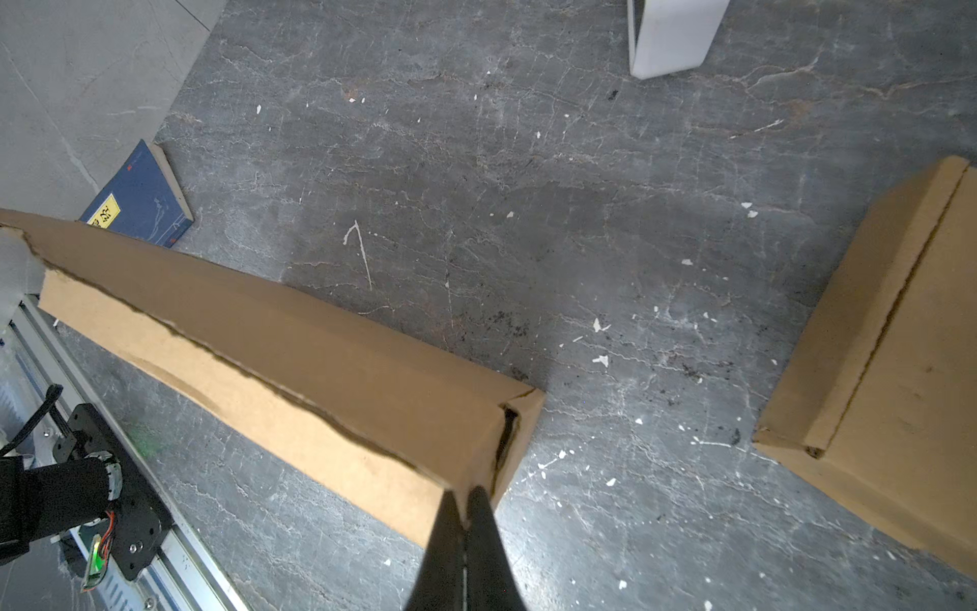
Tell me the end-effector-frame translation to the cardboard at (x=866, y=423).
200mm right, 37mm down and 63mm forward
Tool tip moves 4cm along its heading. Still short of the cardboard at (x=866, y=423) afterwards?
yes
